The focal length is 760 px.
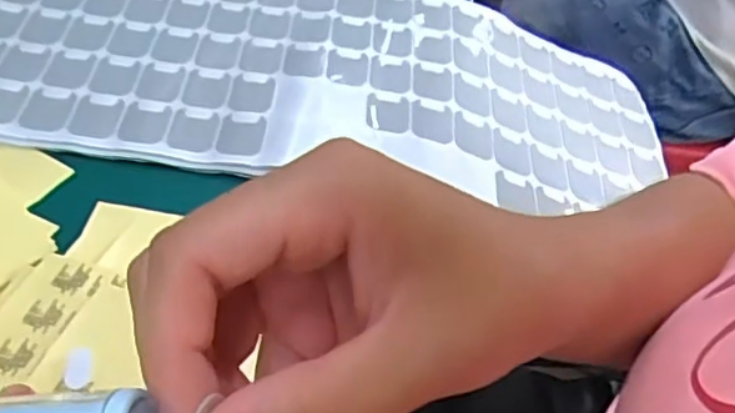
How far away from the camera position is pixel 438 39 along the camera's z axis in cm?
49.6

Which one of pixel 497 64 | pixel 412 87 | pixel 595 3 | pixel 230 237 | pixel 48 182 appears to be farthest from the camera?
pixel 595 3

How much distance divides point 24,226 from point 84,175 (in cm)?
4.5

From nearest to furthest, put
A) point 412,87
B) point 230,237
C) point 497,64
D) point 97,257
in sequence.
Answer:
point 230,237 → point 97,257 → point 412,87 → point 497,64

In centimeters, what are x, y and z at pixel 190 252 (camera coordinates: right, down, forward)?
(-3.8, 1.0, 15.8)

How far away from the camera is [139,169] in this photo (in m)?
0.387

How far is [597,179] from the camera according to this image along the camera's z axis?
47.5 cm

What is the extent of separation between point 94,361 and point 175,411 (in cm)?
15.2

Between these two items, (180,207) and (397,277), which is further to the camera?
(180,207)

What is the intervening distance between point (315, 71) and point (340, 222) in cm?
29.5

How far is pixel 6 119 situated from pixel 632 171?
1.229 ft

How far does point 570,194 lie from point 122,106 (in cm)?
26.1

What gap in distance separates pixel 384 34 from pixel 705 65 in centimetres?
48.9

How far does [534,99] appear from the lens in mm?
500

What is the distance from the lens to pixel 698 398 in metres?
0.228

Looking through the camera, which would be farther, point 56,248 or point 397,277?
point 56,248

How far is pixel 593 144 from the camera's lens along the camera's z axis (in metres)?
0.501

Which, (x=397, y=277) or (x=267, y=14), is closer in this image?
(x=397, y=277)

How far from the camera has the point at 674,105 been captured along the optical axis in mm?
873

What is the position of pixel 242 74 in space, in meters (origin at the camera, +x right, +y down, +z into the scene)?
(-0.074, -0.078, 0.445)

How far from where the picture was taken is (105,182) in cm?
37.7

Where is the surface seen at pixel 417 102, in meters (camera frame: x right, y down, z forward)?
(0.028, -0.060, 0.446)

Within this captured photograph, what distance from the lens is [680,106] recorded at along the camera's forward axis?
87.3 cm
